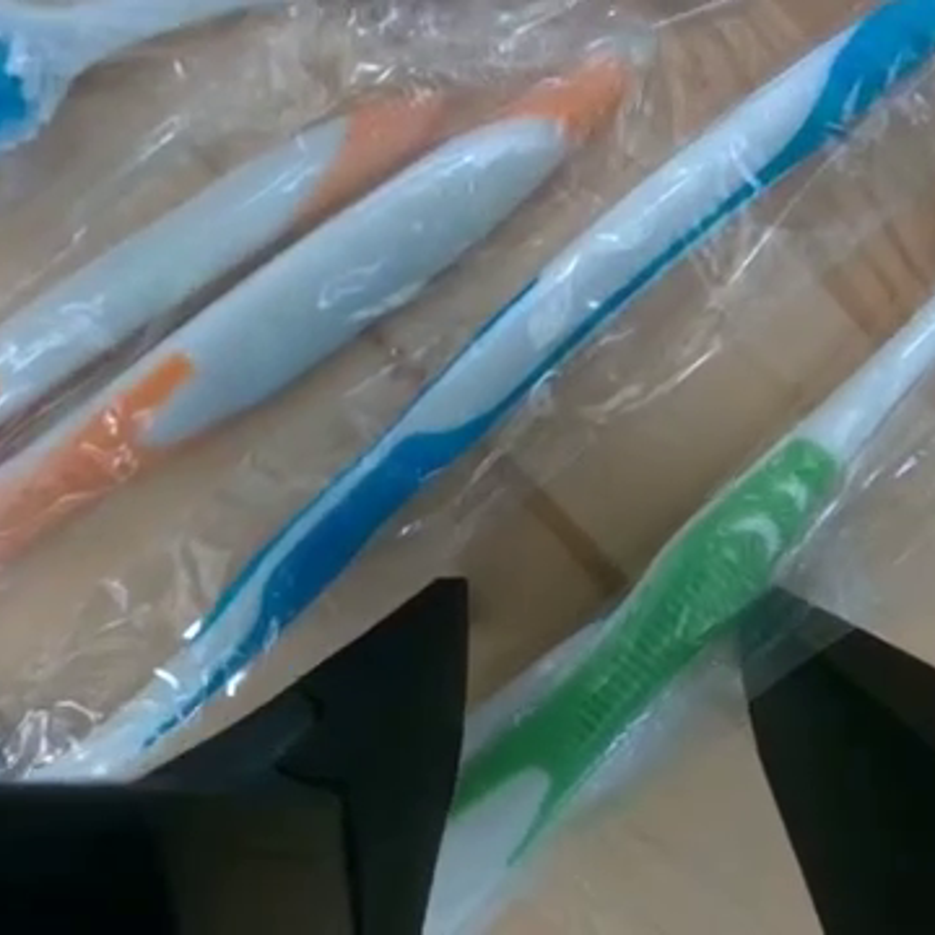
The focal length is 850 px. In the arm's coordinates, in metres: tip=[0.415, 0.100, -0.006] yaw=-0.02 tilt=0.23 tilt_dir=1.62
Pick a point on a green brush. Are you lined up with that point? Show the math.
Green brush: pixel (738, 562)
Spot straight below the gripper: (609, 614)
Gap right in the picture: about 0.013 m
Gap up in the picture: about 0.011 m
Picture right, in the arm's axes = (cos(yaw), sin(yaw)) = (cos(-0.02), sin(-0.02)) = (1.000, -0.020)
Picture up, in the arm's axes = (-sin(yaw), cos(yaw)) = (0.020, 1.000)
Move = gap right * picture right + gap up * picture up = 0.013 * (1.000, -0.020) + 0.011 * (0.020, 1.000) = (0.013, 0.011) m
Target = tip + move = (0.415, 0.100) + (0.013, 0.011) = (0.428, 0.111) m
Distance to move = sqrt(0.013^2 + 0.011^2) = 0.017 m
Lined up (within 0.02 m)? 0.017 < 0.02, so yes
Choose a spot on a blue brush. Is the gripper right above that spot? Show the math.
Blue brush: pixel (554, 351)
Spot straight below the gripper: (609, 614)
Gap right in the picture: about -0.008 m
Gap up in the picture: about 0.034 m
Picture right, in the arm's axes = (cos(yaw), sin(yaw)) = (cos(-0.02), sin(-0.02)) = (1.000, -0.020)
Picture up, in the arm's axes = (-sin(yaw), cos(yaw)) = (0.020, 1.000)
Move = gap right * picture right + gap up * picture up = -0.008 * (1.000, -0.020) + 0.034 * (0.020, 1.000) = (-0.007, 0.034) m
Target = tip + move = (0.415, 0.100) + (-0.007, 0.034) = (0.408, 0.134) m
Distance to move = sqrt((-0.007)^2 + 0.034^2) = 0.035 m
Lined up (within 0.02 m)? 0.035 >= 0.02, so no
